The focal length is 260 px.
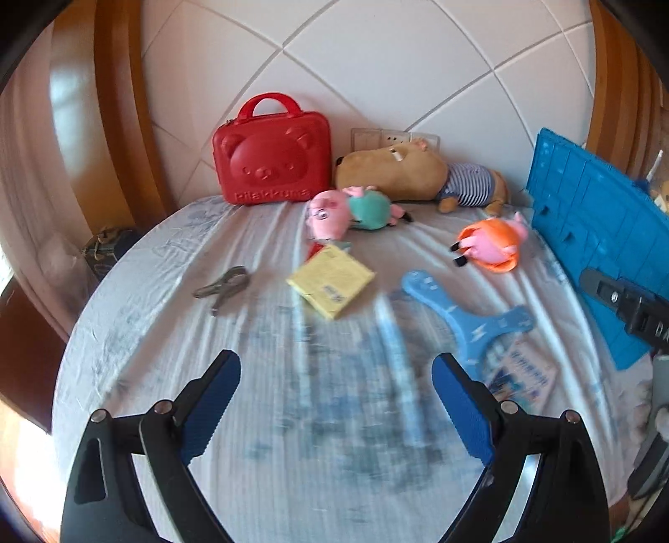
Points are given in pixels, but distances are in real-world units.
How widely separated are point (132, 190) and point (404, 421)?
36.31 inches

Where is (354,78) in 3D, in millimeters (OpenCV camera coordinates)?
(56, -529, 514)

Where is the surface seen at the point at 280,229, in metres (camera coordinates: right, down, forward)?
(-0.118, -0.116, 0.558)

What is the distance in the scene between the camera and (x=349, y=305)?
0.399 meters

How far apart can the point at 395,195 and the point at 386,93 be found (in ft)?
0.974

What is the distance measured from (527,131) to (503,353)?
726 mm

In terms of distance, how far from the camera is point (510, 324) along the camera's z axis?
0.341m

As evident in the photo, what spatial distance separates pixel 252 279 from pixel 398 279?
0.849 ft

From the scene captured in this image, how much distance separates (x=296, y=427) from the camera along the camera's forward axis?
0.879 feet

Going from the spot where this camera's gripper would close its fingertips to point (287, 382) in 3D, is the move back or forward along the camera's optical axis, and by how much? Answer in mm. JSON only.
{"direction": "forward", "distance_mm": 180}

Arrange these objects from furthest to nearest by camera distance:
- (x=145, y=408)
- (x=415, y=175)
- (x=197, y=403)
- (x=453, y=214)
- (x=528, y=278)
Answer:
(x=453, y=214) → (x=415, y=175) → (x=528, y=278) → (x=145, y=408) → (x=197, y=403)

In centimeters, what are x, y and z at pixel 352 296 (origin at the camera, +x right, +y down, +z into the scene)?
(3.0, 2.3, 39.0)

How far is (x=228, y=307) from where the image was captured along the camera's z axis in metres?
0.399

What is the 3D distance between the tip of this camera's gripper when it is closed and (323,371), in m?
0.208

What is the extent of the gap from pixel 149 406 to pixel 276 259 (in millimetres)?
348

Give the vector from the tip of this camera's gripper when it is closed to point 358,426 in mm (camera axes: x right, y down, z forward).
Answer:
(31, 136, 136)

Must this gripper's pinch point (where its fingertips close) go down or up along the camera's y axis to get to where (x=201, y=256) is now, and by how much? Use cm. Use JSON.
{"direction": "up", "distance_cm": 8.8}

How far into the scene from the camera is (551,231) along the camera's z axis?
1.525 ft

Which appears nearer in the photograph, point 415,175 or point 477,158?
point 415,175

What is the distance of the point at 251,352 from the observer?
13.40 inches

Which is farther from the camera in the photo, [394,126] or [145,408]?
[394,126]

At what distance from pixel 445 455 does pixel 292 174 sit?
613mm

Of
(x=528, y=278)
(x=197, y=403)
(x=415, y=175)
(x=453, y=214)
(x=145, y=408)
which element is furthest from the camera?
(x=453, y=214)

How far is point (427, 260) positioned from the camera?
0.473 metres

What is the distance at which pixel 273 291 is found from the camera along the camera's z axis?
424 mm

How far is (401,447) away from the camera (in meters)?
0.244

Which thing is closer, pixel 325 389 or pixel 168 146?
pixel 325 389
